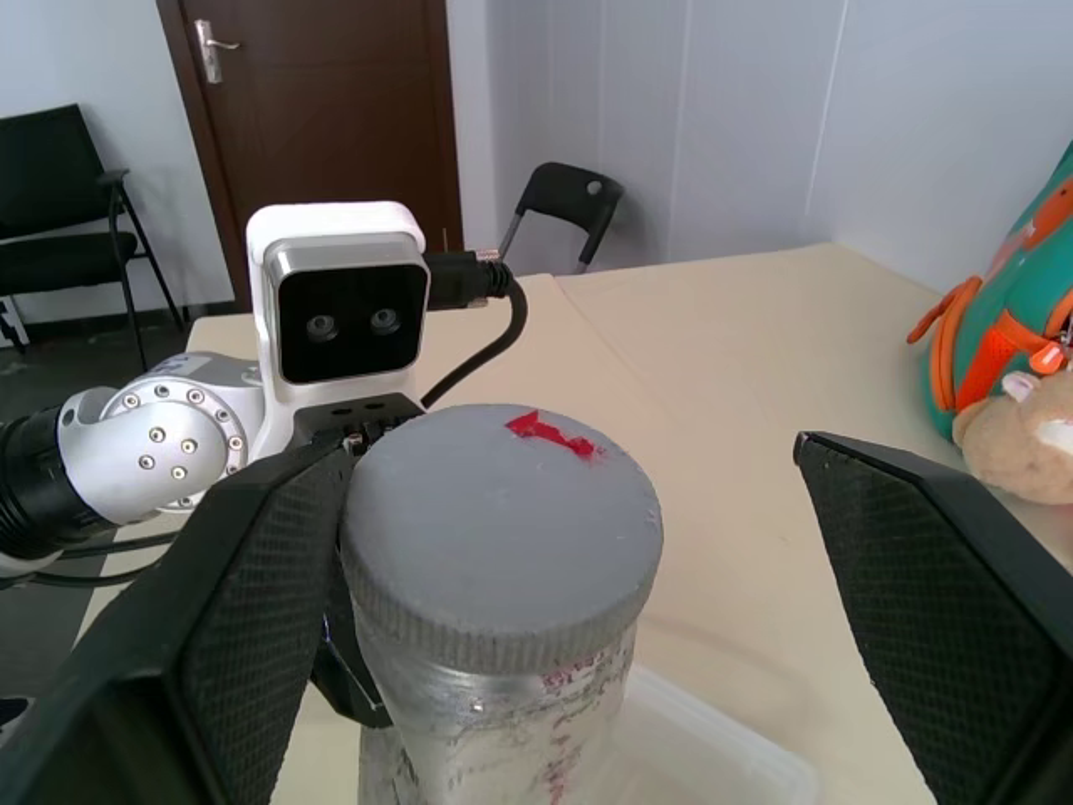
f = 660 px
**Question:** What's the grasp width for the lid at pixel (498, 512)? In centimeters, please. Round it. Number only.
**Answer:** 5

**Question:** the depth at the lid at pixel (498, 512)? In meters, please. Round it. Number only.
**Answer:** 0.10

